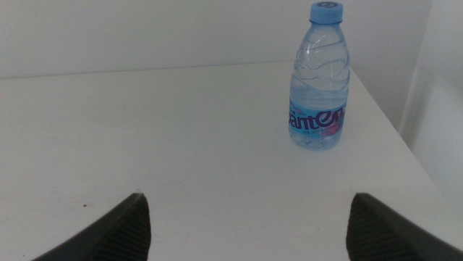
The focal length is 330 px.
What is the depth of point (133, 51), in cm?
62.0
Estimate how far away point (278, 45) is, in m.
0.620
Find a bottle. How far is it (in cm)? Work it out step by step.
Position in the image: (319, 90)
Opposite edges: (293, 73), (349, 78)
Apparent span = √((349 − 293)² + (78 − 73)²) = 56 px
True span ≈ 6.2 cm
Distance from the camera = focal length × true span / apparent span = 330 × 6.2 / 56 = 36.5 cm
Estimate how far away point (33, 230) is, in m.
0.326
